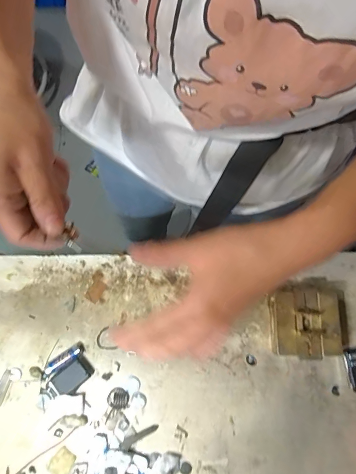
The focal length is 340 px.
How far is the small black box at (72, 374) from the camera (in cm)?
42.8
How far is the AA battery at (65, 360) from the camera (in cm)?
43.3
